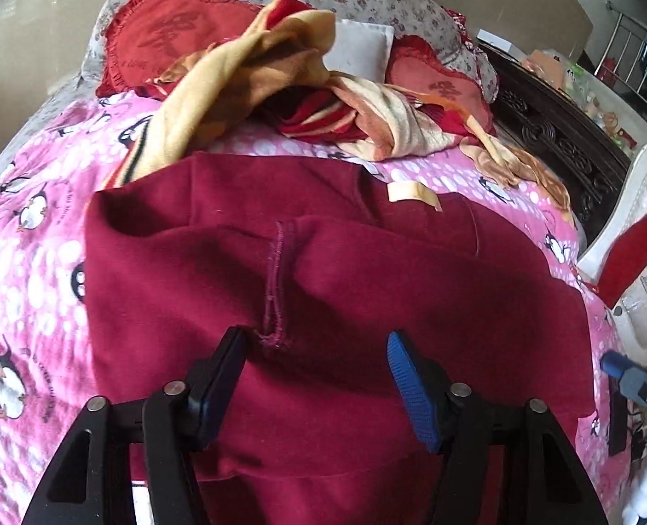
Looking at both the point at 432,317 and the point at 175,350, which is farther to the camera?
the point at 432,317

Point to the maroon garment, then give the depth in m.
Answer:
(343,288), 0.139 m

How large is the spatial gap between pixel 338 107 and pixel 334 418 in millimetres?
247

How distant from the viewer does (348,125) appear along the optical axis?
0.245 metres

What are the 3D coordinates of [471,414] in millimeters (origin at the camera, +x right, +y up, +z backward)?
(42, -42, -63)

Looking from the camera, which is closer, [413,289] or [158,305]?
[158,305]

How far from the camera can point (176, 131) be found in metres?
0.152

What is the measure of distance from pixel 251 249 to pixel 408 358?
0.296 ft

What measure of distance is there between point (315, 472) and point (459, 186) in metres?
0.281

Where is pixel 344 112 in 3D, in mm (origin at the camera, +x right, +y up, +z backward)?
(20, 142, -241)

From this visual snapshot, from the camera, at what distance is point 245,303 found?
0.122 meters

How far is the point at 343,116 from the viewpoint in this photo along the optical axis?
0.797ft

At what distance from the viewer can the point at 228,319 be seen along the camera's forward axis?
0.117 meters

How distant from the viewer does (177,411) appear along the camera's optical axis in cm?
6.4

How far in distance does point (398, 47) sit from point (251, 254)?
81.1 cm

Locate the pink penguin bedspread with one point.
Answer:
[21, 242]

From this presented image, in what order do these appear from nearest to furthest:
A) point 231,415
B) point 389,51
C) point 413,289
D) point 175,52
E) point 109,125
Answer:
point 231,415
point 413,289
point 109,125
point 175,52
point 389,51

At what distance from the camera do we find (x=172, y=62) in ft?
1.218

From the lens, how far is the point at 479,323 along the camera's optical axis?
0.159 meters
